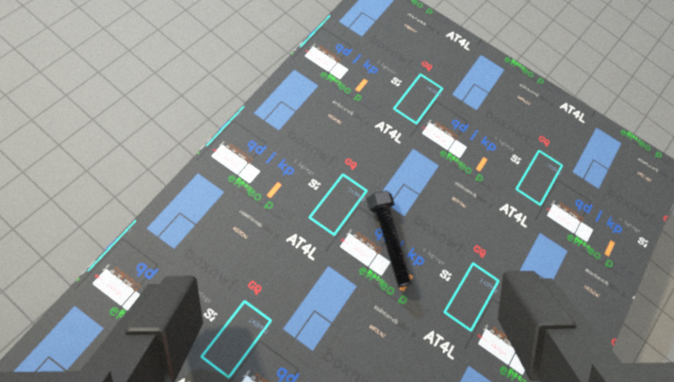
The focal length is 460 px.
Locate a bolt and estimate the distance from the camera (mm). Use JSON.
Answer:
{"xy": [390, 235], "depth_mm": 145}

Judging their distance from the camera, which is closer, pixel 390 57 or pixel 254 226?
pixel 254 226

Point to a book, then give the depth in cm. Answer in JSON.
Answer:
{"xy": [322, 253], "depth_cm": 14.7}

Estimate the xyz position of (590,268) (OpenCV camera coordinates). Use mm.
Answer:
(86, 26, 154)

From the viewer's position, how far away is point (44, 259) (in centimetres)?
15.4

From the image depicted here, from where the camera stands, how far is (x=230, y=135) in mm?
159

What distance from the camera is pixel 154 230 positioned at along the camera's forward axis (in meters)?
0.144

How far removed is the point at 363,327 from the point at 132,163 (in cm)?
10.2

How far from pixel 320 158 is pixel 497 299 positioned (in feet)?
0.244

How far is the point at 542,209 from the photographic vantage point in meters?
0.161

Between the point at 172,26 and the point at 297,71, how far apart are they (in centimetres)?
6.3

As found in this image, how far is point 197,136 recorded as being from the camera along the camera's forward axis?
0.177 m

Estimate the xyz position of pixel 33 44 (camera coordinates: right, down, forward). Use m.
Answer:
(-0.118, -0.057, 0.184)

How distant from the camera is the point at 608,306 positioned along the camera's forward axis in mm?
150

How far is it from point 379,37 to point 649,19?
14.6cm

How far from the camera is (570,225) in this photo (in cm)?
16.0

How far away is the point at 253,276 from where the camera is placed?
0.142 metres
